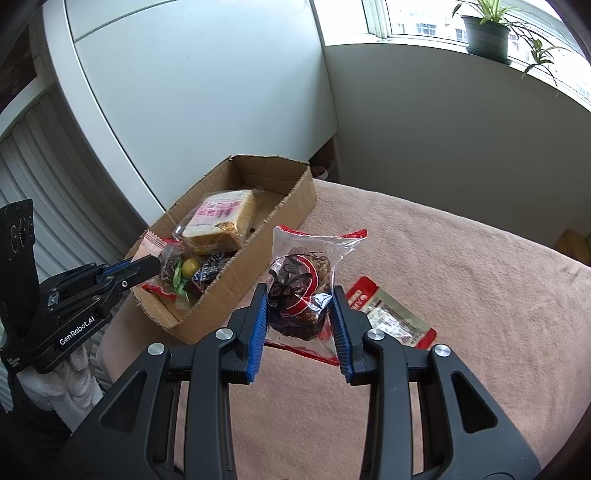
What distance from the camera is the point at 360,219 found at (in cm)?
28.5

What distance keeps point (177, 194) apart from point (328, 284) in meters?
0.34

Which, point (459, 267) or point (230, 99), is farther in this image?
point (230, 99)

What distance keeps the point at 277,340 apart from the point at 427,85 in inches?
26.95

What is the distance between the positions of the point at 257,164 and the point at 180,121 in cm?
15.9

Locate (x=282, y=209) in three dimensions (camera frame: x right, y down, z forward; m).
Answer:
(-0.015, -0.027, 0.250)

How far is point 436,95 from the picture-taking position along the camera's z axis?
1.502 ft

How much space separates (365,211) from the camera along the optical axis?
0.959 ft

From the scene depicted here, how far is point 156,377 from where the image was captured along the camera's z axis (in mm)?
51

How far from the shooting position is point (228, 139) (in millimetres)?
412

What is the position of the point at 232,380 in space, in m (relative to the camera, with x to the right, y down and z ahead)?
(-0.023, 0.051, 0.066)

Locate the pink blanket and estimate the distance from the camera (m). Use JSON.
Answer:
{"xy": [462, 277], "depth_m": 0.199}

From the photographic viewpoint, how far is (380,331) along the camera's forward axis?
0.08m

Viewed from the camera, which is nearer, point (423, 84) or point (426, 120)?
point (423, 84)

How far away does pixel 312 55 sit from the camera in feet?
1.68

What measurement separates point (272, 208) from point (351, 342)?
0.28 m

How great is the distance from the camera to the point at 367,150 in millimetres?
747

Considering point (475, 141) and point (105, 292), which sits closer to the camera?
point (105, 292)
